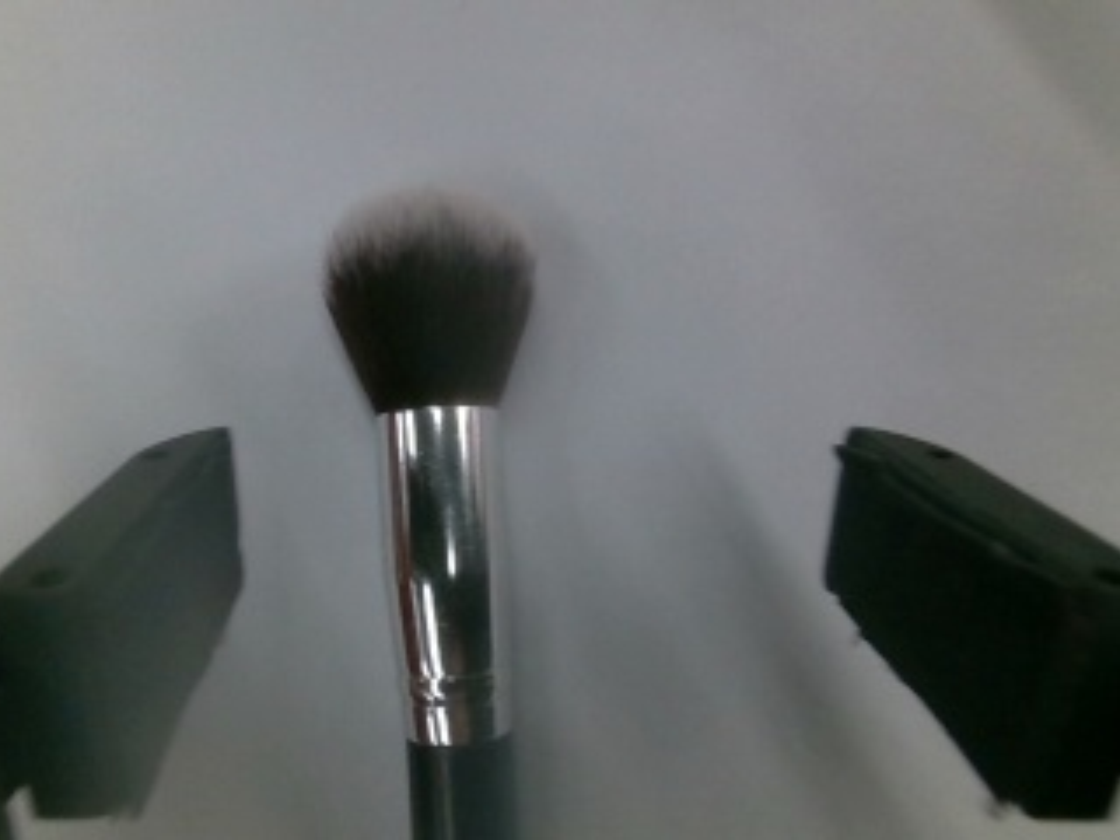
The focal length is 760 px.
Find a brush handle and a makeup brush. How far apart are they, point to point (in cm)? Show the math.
Brush handle: at (460, 775), depth: about 11.3 cm
Makeup brush: at (428, 264), depth: about 11.3 cm
Offset across the image: about 7.6 cm
Depth offset = 11.3 - 11.3 = 0.0 cm
Straight-line distance = sqrt(offset across the image^2 + depth offset^2) = sqrt(7.6^2 + 0.0^2) = 7.6 cm
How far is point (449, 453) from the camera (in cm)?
11.5
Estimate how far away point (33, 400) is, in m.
0.143
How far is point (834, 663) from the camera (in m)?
0.125
